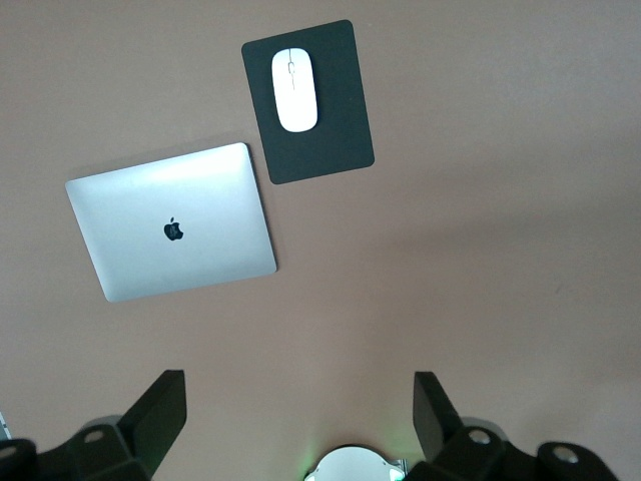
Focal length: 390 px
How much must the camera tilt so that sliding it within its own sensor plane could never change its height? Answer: 14 degrees
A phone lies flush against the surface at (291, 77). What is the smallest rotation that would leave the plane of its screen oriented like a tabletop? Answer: 1 degree
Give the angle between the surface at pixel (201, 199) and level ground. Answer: 1 degree
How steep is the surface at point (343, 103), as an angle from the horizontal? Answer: 1 degree
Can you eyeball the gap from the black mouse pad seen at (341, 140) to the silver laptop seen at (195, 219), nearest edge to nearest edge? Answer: 0.021 meters
